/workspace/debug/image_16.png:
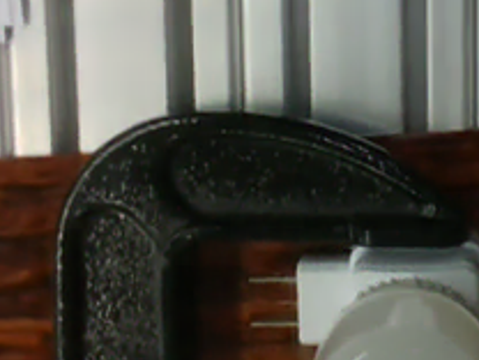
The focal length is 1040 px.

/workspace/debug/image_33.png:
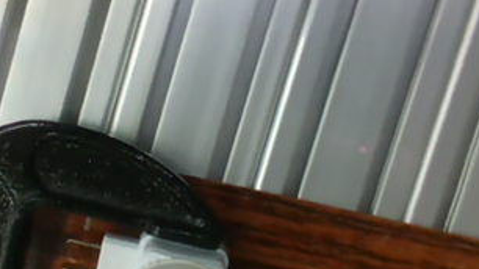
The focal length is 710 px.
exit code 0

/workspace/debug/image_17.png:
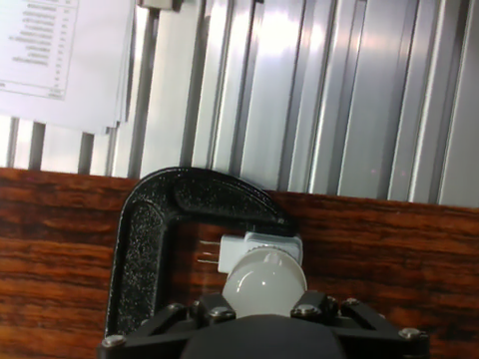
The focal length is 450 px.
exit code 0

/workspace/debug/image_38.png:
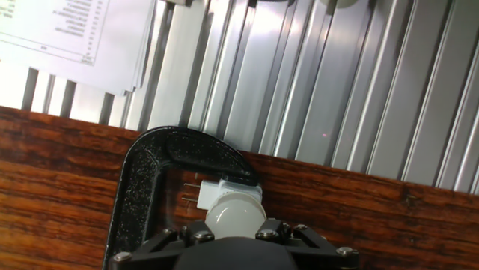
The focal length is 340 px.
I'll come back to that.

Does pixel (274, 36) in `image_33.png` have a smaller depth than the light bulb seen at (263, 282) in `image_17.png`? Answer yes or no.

no

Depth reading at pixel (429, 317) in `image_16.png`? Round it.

about 10 inches

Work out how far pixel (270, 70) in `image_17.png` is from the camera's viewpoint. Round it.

about 14 inches

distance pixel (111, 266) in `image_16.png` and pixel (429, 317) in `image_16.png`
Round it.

about 6 inches

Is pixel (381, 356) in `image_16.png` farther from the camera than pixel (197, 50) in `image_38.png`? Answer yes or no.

no

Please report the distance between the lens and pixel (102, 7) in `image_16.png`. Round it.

about 14 inches

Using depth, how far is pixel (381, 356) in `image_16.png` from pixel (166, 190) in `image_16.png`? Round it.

about 5 inches

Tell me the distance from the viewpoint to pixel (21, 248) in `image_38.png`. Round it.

about 14 inches

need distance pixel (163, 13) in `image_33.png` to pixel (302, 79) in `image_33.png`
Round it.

about 3 inches

